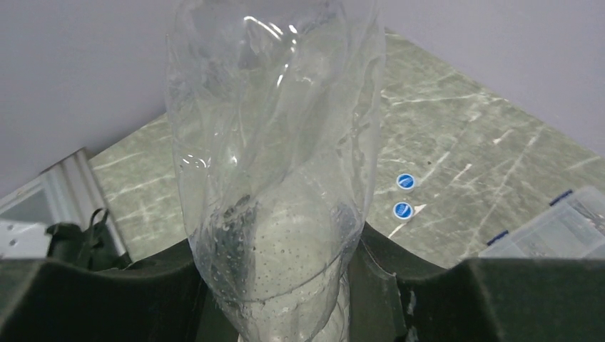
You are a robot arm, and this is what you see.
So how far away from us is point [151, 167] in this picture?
That's 23.9 inches.
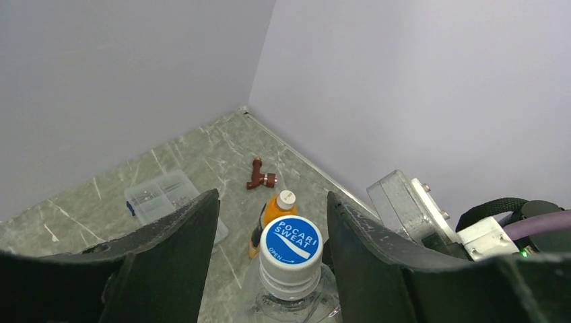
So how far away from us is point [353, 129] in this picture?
That's 32.5 inches.
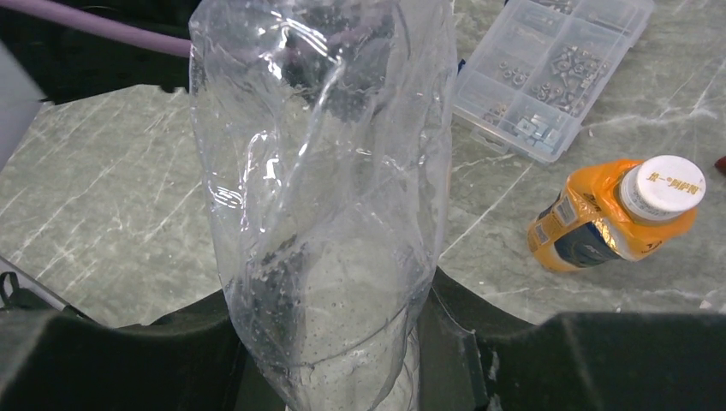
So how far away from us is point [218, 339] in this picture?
That's 2.6 inches.
